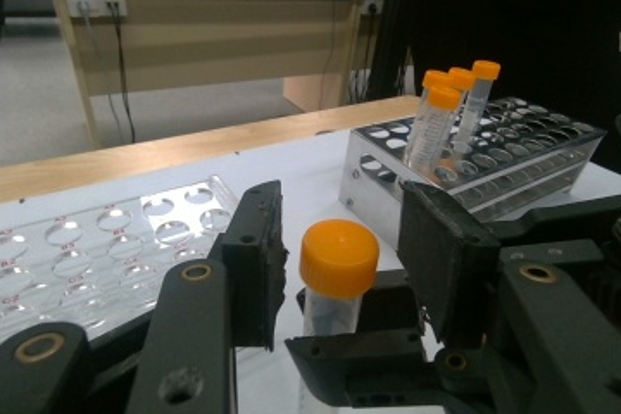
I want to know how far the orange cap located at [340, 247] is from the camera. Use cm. about 9.9cm
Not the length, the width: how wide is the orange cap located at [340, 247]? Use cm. about 2.0cm
